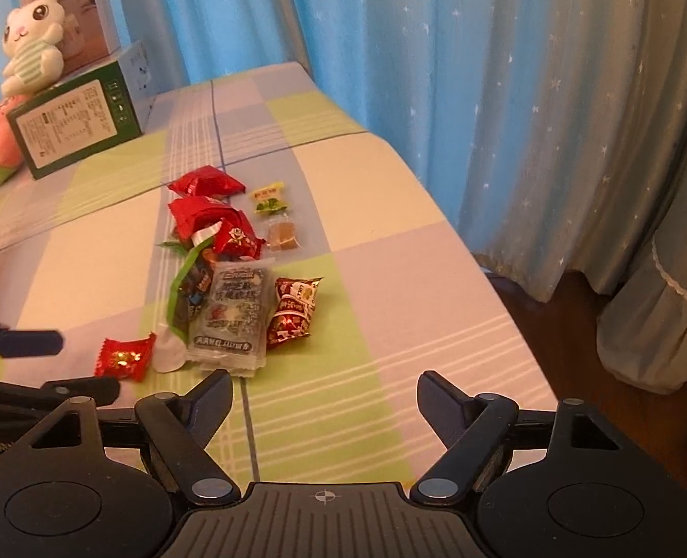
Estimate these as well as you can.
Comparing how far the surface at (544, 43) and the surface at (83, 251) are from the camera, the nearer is the surface at (83, 251).
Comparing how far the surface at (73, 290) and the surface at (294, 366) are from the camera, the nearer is the surface at (294, 366).
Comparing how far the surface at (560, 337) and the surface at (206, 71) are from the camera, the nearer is the surface at (206, 71).
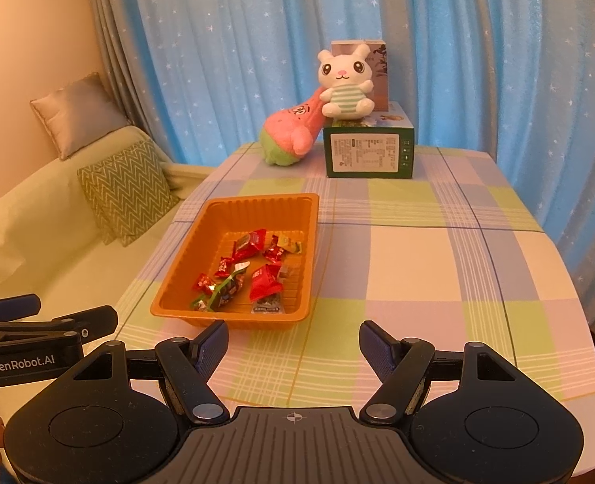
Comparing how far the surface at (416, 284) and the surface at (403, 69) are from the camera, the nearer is the surface at (416, 284).
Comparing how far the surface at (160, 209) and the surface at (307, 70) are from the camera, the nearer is the surface at (307, 70).
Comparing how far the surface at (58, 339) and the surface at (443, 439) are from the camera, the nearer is the surface at (443, 439).
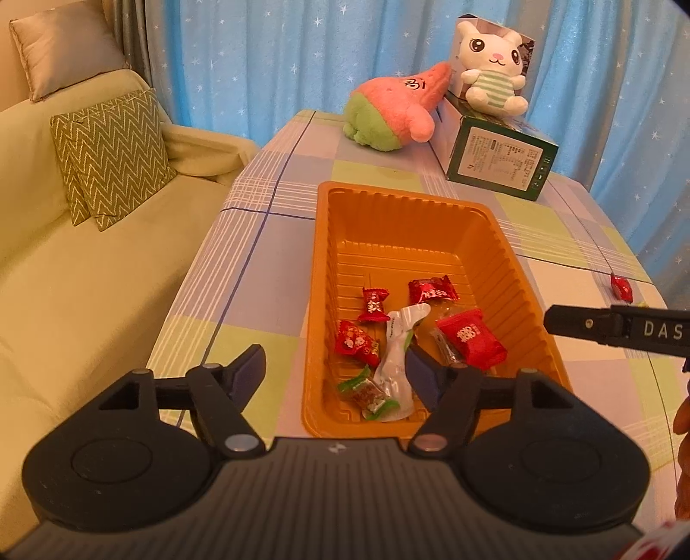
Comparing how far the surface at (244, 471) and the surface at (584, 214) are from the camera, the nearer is the surface at (244, 471).
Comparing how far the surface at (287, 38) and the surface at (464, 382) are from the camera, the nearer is the surface at (464, 382).
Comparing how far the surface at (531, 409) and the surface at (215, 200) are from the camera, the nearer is the surface at (531, 409).
